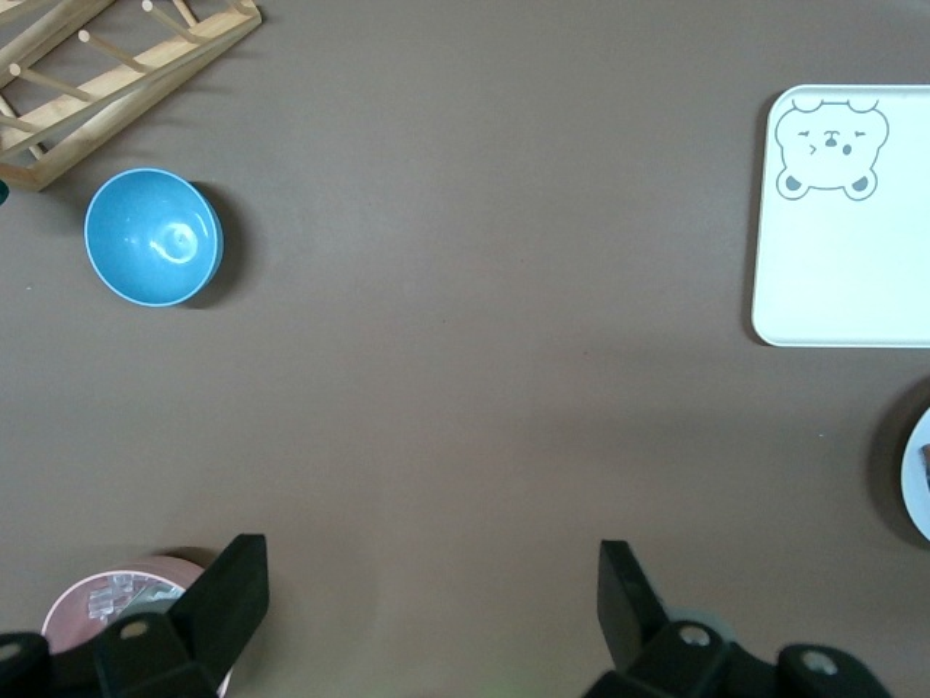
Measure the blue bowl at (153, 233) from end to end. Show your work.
Physical size ≈ 13.2 cm
Opposite edges: (106, 283), (197, 192)
Size in pixels = sqrt((197 - 106)^2 + (283 - 192)^2) = 129 px
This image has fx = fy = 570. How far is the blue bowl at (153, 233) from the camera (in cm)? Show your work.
Distance from the camera = focal length * physical size / size in pixels = 570 * 13.2 / 129 = 58.3 cm
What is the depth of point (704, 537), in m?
0.64
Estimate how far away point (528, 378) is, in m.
0.62
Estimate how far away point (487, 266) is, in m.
0.60
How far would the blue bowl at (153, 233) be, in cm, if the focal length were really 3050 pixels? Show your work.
Distance from the camera = focal length * physical size / size in pixels = 3050 * 13.2 / 129 = 312.1 cm
